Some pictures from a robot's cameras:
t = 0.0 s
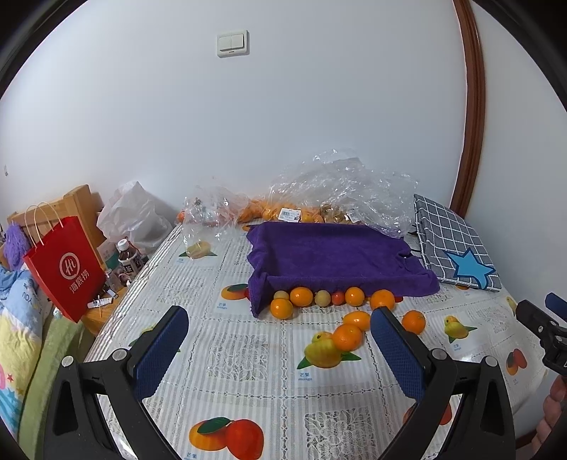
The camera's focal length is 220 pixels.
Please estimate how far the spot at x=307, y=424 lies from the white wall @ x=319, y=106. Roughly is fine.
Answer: 69 centimetres
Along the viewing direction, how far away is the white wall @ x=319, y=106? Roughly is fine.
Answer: 52 centimetres
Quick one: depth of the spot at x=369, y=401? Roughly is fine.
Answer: 20 centimetres
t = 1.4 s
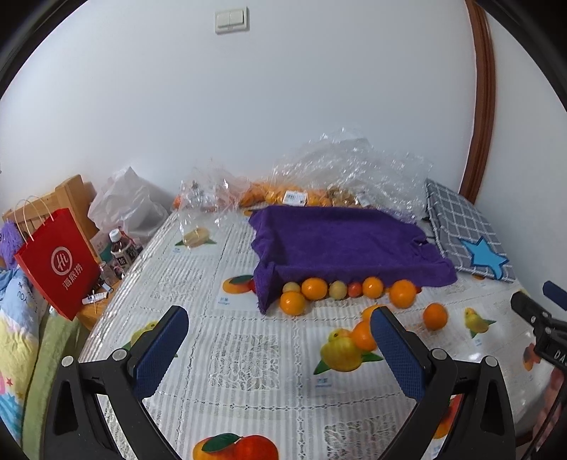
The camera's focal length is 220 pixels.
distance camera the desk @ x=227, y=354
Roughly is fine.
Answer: 23 centimetres
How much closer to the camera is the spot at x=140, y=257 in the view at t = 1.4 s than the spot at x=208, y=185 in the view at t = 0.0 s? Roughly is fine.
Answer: 28 centimetres
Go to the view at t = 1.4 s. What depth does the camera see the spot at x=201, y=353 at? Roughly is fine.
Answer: 23 centimetres
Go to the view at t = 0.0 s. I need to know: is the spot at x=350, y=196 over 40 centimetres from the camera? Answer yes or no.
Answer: yes
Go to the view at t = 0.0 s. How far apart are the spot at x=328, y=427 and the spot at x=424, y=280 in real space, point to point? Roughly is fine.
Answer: 31 centimetres
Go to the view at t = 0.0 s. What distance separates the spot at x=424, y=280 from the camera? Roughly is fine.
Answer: 34 centimetres
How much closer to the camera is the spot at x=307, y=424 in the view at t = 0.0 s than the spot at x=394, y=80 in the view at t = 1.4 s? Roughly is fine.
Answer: 24 centimetres
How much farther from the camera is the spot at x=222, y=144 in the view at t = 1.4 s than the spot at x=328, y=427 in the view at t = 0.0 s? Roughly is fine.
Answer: 38 centimetres
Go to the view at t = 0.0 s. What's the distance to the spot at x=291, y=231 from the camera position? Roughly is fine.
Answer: 52 centimetres
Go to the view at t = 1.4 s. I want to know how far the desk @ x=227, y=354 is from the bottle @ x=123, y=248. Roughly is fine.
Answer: 38 centimetres
